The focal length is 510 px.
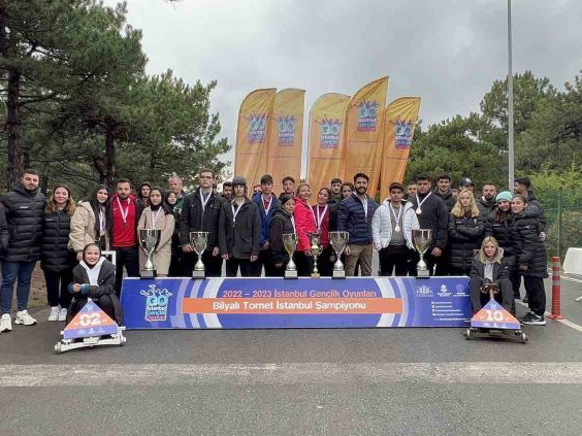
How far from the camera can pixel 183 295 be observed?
6969 mm

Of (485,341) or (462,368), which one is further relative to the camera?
(485,341)

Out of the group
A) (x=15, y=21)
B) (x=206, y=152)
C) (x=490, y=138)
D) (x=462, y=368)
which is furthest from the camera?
(x=490, y=138)

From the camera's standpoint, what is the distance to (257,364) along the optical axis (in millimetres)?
5346

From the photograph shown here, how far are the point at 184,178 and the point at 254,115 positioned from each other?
960 centimetres

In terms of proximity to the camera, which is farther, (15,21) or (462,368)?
(15,21)

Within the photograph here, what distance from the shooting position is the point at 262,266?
8.14 m

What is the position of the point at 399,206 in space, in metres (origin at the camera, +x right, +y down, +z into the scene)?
(1.66, -0.17, 7.74)

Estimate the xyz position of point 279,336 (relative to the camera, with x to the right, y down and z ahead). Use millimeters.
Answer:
(-146, 1504, 6526)

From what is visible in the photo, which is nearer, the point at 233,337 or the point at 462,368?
the point at 462,368

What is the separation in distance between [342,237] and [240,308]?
1683 mm

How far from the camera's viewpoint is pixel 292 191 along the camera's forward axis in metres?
8.37

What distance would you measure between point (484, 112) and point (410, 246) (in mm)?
47489

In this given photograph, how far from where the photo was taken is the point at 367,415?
395 centimetres

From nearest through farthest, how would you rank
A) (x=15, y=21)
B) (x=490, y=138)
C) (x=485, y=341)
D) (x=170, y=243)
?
(x=485, y=341) → (x=170, y=243) → (x=15, y=21) → (x=490, y=138)

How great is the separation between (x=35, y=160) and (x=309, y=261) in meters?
14.2

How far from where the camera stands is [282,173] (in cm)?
1367

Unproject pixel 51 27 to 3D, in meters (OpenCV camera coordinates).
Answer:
(-5.37, -4.28, 11.75)

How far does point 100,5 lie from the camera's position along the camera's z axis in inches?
599

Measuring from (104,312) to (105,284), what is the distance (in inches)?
14.0

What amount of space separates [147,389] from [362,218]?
4.37 metres

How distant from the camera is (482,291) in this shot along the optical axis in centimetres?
653

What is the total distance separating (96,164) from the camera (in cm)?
1938
